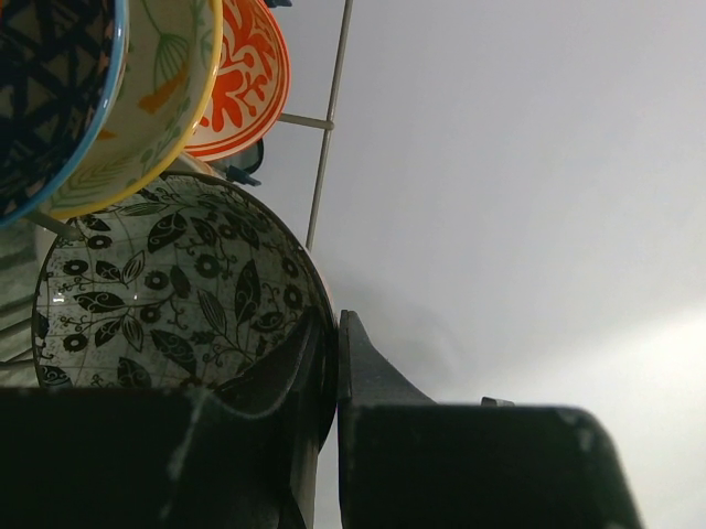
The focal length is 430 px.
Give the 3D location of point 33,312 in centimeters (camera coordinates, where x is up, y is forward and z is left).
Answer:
(-1.7, 15.6, 11.6)

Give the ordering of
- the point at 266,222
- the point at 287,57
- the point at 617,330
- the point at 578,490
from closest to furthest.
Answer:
the point at 578,490 → the point at 266,222 → the point at 287,57 → the point at 617,330

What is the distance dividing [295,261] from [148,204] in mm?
59

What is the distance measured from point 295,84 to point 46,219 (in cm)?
49.5

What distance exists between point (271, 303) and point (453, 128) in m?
0.47

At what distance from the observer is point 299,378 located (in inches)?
3.37

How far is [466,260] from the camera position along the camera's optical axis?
0.61 meters

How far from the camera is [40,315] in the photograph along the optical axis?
15.7 cm

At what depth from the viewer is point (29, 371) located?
10.61 inches

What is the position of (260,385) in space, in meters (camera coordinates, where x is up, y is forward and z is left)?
(-0.022, 0.082, 0.017)

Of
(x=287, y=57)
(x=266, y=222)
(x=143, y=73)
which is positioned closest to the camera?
(x=143, y=73)

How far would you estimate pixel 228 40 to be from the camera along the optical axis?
228 millimetres

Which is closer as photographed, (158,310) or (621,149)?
(158,310)

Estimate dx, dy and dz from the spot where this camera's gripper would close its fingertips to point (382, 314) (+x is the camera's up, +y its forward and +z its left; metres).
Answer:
(-0.052, 0.492, -0.051)

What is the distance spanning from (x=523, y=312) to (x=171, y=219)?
1.849 ft

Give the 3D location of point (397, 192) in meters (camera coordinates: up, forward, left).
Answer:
(0.103, 0.592, -0.063)

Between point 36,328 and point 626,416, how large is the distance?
2.494 ft

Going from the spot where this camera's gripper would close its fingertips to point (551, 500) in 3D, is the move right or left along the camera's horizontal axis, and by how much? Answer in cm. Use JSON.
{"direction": "right", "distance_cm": 2.0}

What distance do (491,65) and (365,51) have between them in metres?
0.16

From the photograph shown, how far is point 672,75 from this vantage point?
52.3 cm

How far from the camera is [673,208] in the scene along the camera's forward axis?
56.6 centimetres

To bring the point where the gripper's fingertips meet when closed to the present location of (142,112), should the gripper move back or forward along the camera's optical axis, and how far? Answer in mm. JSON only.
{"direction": "back", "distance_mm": 24}

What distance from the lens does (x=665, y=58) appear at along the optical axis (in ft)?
1.70

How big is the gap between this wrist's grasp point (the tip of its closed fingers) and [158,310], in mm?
78

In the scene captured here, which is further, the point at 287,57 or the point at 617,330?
the point at 617,330

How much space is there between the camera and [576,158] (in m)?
0.56

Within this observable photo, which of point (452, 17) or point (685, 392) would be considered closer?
point (452, 17)
